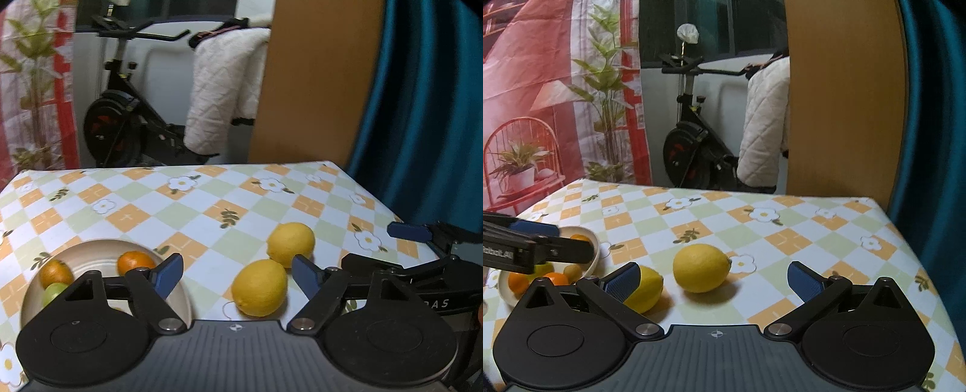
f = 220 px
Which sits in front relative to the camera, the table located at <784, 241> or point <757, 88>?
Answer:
the table located at <784, 241>
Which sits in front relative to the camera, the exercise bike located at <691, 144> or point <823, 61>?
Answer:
point <823, 61>
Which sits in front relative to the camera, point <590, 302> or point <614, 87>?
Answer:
point <590, 302>
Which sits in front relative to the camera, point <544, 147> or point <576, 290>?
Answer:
point <576, 290>
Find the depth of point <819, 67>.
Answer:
0.429 m
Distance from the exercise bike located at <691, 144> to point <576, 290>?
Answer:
1.283 m
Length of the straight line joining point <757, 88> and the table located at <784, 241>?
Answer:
0.650 m
